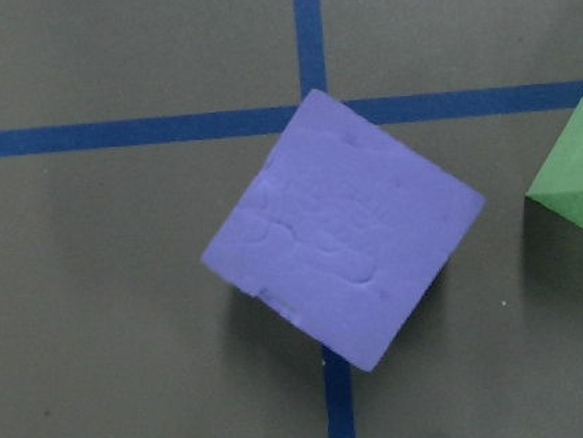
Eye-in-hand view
What's the depth to the spot at (568, 154)?
About 204 mm
What's the depth of the spot at (277, 6) in this frame?
About 235 mm
Judging from the image, how far is the spot at (305, 4) from the spot at (277, 6)?
About 10 mm
Please report the distance between the lens and the spot at (564, 153).
About 210 mm
The spot at (482, 422) from the spot at (564, 153), distance?
About 102 mm
